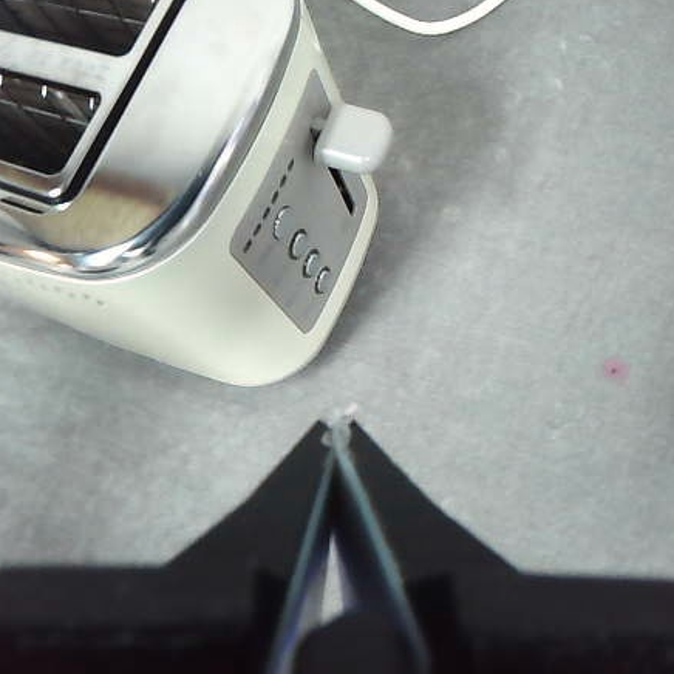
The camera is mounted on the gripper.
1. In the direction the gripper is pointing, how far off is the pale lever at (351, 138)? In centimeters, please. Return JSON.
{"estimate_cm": 18}
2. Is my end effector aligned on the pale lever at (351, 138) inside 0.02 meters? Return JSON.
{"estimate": false}
